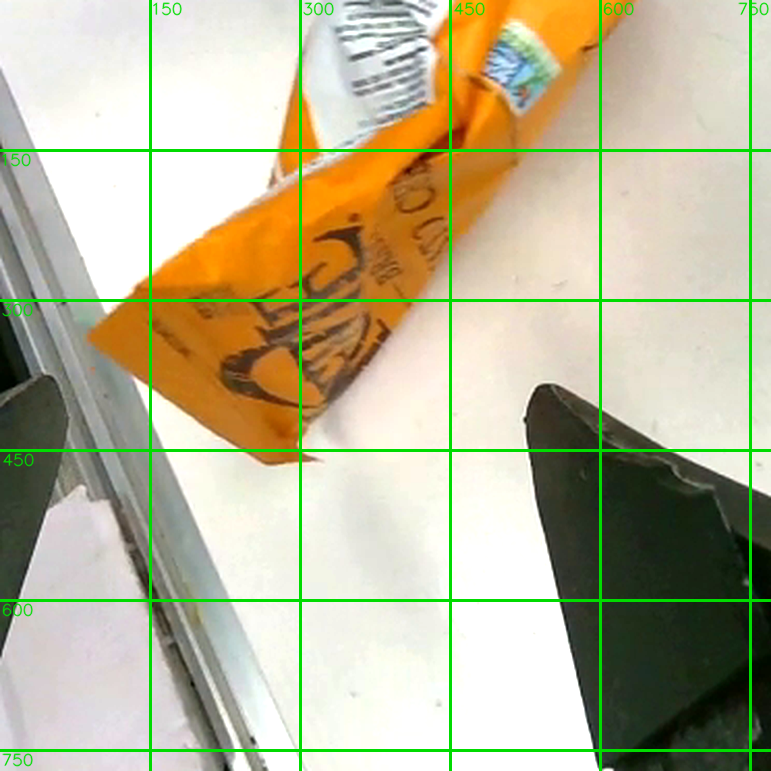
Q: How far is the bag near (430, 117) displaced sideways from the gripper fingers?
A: 0.03 m right
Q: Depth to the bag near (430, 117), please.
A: 0.23 m
